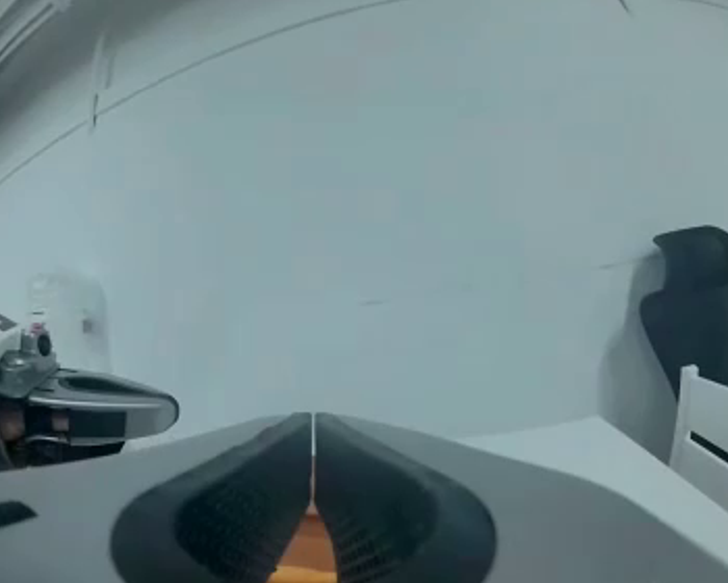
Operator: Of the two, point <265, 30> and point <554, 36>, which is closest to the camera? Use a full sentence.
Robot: Between point <265, 30> and point <554, 36>, the lens is nearest to point <554, 36>.
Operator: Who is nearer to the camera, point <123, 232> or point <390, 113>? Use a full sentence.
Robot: Measured from the camera, the closer of point <123, 232> and point <390, 113> is point <390, 113>.
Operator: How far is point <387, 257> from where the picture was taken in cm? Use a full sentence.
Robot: The depth of point <387, 257> is 91.2 cm.
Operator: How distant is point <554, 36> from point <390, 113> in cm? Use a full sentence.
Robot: Point <554, 36> lies at a distance from point <390, 113> of about 68.3 cm.
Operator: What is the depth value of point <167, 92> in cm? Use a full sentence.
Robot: The distance between the lens and point <167, 92> is 101.5 cm.
